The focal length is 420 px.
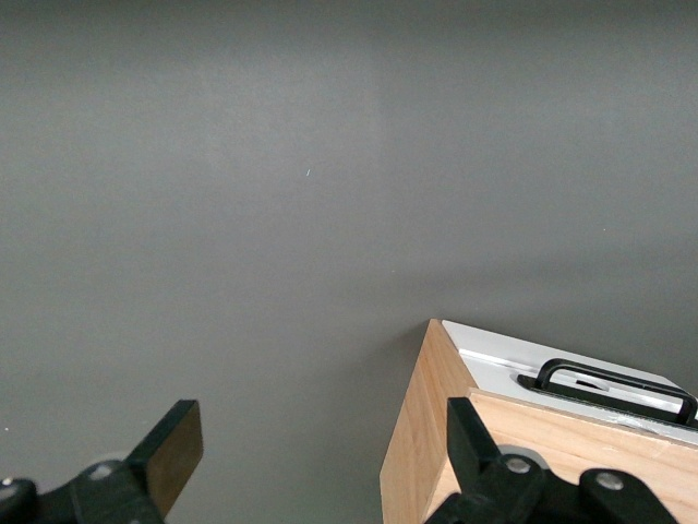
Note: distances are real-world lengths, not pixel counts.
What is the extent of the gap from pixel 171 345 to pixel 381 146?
1.293 feet

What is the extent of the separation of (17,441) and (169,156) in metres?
0.49

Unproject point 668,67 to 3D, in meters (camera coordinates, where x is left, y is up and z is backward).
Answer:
(-0.384, 0.243, -0.511)

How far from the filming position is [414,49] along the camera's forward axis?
509 millimetres

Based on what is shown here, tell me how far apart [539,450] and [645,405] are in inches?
6.24

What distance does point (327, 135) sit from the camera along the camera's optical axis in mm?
531

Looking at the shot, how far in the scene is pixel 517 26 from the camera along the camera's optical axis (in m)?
0.50

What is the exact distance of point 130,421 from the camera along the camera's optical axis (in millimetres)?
616

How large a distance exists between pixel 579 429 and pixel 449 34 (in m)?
0.45

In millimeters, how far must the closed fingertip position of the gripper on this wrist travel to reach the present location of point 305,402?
465

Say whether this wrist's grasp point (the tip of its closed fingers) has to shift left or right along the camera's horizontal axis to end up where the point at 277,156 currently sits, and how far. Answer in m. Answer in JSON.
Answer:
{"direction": "left", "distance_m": 0.085}

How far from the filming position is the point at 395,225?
553 mm

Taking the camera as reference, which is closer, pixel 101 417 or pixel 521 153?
pixel 521 153

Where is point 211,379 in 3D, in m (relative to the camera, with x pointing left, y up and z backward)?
(0.201, -0.160, -0.600)

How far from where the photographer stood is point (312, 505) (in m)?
0.64

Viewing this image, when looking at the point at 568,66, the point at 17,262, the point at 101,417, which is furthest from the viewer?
the point at 101,417

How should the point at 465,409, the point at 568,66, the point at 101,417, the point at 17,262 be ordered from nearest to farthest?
the point at 465,409 < the point at 568,66 < the point at 17,262 < the point at 101,417

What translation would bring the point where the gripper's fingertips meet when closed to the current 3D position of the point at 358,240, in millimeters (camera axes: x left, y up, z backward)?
(-18, 96, -393)

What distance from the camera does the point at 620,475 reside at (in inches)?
3.86

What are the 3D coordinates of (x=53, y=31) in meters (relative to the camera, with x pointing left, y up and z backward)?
(0.362, 0.286, -0.510)

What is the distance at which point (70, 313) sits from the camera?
58.2 cm

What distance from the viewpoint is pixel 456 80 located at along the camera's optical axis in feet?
1.69

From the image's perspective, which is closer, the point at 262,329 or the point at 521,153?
the point at 521,153

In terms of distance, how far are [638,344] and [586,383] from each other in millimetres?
219

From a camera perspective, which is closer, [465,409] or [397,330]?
[465,409]

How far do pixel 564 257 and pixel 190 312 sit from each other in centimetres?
51.1

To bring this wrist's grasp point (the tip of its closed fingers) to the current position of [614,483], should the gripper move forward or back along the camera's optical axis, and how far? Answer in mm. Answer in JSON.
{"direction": "back", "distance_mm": 69}
